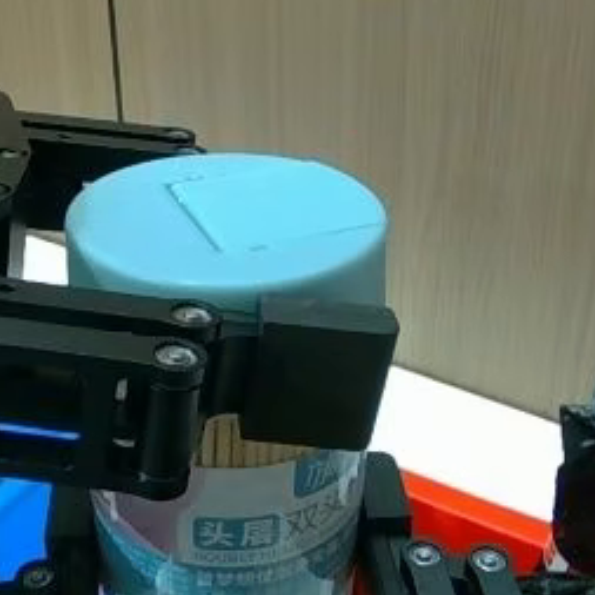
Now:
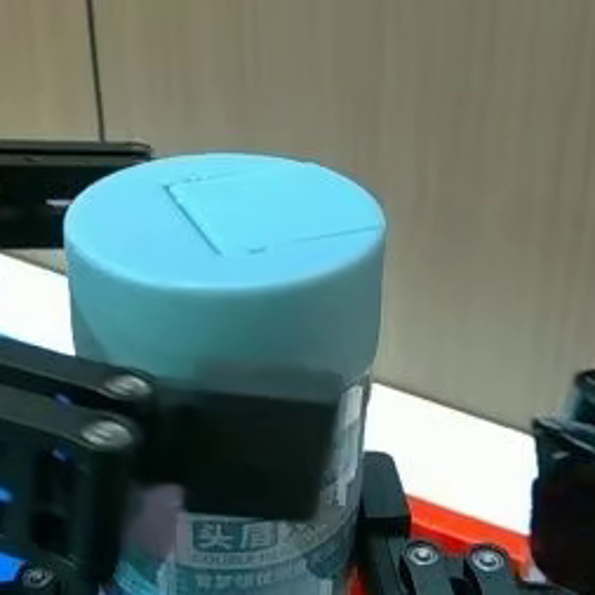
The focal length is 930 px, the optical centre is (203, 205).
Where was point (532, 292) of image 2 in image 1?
[555, 276]
